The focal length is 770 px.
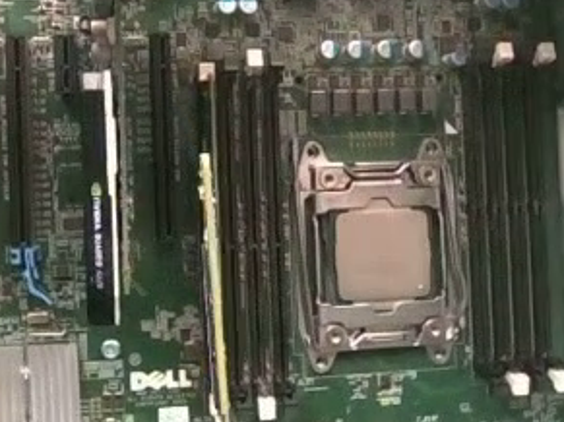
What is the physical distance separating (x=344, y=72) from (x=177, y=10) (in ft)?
0.26

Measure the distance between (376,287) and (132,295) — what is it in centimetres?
10.8

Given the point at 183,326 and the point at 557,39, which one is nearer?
the point at 183,326

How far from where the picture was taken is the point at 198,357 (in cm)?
33.8

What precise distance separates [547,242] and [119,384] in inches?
8.19

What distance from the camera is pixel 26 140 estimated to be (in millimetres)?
313

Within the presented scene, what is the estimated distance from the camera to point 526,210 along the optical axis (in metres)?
0.38

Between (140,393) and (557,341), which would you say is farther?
(557,341)

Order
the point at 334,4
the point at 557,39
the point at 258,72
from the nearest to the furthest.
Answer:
the point at 258,72, the point at 334,4, the point at 557,39

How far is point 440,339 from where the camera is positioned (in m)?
0.36

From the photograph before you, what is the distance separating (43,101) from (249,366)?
146 millimetres

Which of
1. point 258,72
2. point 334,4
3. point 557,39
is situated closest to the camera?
point 258,72

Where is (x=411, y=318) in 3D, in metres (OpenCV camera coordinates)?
(0.057, 0.048, 0.356)

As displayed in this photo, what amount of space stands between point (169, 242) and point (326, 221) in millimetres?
71

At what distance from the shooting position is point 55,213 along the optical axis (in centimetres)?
32.2

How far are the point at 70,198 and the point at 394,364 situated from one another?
164mm

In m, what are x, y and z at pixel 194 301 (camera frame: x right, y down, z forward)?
(-0.039, 0.039, 0.338)

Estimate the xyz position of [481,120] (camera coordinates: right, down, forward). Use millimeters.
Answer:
(91, -42, 369)

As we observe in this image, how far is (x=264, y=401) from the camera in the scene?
0.33m

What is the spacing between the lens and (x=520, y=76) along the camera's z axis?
37.2 cm

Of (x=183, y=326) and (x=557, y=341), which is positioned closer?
(x=183, y=326)

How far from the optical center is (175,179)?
13.16 inches

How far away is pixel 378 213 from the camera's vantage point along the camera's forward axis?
351 millimetres
